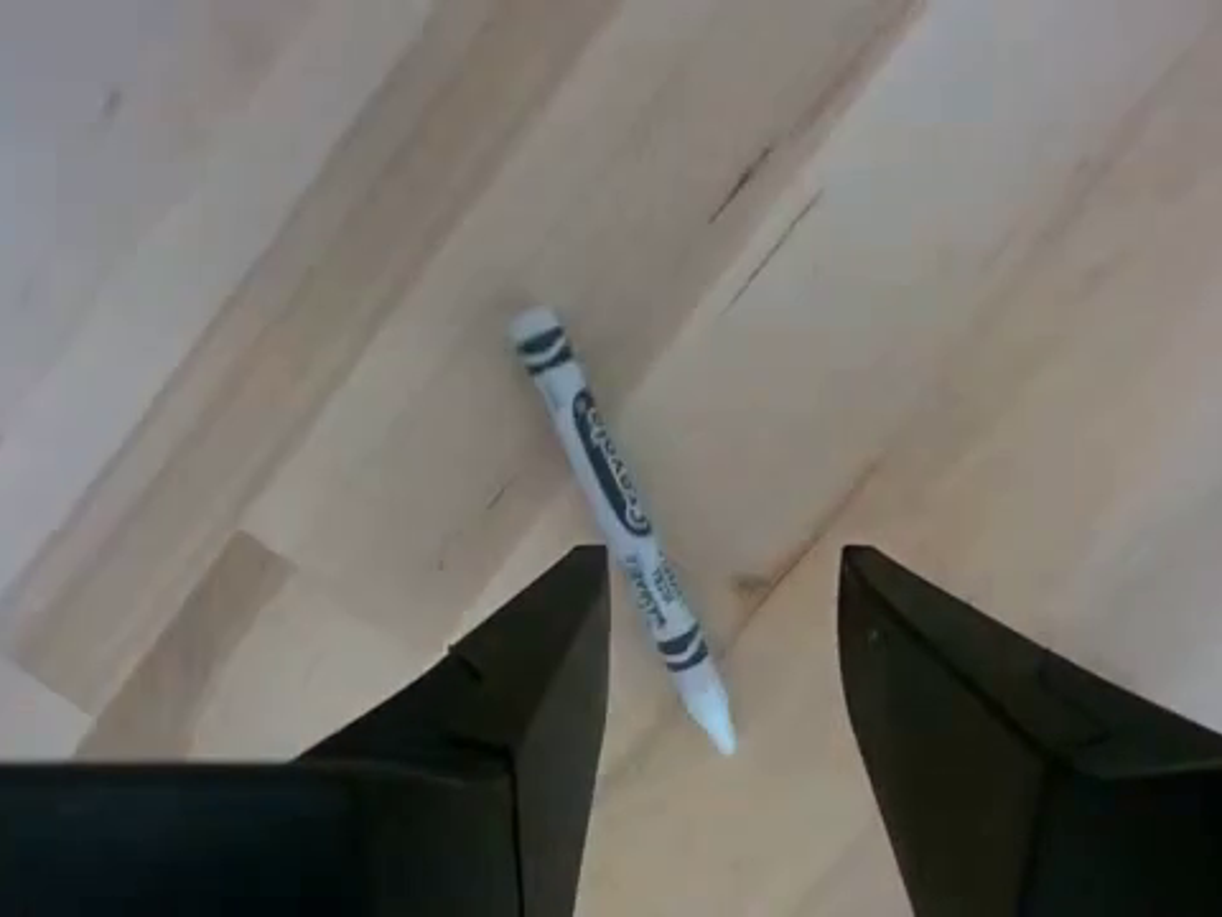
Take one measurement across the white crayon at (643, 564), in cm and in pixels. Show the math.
Real size ≈ 9.3 cm
Edge pixels: (527, 312), (730, 751)
Apparent size = √((730 − 527)² + (751 − 312)²) = 484 px
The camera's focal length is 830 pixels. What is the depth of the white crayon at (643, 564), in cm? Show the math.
Distance from the camera = focal length × real size ÷ apparent size = 830 × 9.3 ÷ 484 = 15.9 cm
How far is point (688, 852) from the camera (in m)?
0.166
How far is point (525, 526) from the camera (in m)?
0.158
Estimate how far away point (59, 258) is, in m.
0.150
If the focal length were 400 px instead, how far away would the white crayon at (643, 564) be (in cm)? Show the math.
Distance from the camera = focal length × real size ÷ apparent size = 400 × 9.3 ÷ 484 = 7.7 cm
